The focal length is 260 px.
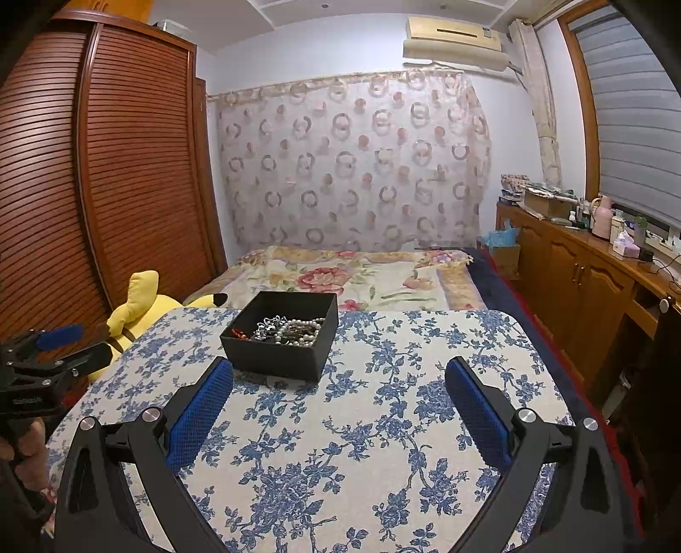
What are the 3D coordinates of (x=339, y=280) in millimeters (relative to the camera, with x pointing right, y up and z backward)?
(4, 33, -1241)

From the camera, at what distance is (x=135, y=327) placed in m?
0.580

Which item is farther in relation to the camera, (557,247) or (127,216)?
(557,247)

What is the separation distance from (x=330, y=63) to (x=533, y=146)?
6.129 ft

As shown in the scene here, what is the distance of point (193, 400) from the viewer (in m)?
0.076

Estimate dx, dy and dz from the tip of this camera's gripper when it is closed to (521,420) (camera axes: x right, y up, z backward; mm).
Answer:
(54, -4, 71)

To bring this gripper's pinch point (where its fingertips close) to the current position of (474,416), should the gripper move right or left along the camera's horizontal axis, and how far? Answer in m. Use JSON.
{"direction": "right", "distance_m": 0.047}

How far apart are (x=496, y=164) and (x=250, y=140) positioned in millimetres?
2120

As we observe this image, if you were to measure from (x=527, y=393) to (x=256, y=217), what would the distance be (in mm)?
2334

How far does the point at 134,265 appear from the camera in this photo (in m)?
0.814

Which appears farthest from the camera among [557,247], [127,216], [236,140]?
[236,140]

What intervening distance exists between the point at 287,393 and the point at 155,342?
294 millimetres

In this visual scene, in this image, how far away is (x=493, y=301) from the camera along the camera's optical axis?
3.048 feet

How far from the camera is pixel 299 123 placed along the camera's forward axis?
1.836 m

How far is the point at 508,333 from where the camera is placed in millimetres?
340

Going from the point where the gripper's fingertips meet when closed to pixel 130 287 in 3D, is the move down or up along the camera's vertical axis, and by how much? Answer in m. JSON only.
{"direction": "up", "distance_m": 0.036}

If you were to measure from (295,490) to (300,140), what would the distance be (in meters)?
2.225

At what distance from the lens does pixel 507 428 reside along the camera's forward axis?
0.191ft

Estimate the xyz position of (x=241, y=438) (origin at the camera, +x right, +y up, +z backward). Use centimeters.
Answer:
(-10.3, -15.9, -23.0)

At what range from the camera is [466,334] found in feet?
1.166

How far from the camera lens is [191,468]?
0.616 feet

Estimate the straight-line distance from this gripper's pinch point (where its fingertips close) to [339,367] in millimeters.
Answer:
207

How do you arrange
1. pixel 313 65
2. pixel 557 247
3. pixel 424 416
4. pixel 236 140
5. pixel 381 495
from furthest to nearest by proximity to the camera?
pixel 236 140, pixel 313 65, pixel 557 247, pixel 424 416, pixel 381 495

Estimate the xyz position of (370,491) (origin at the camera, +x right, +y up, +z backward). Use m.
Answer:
(0.027, -0.176, -0.173)

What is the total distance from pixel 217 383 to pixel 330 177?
213.4 centimetres

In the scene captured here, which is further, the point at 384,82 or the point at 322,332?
the point at 384,82
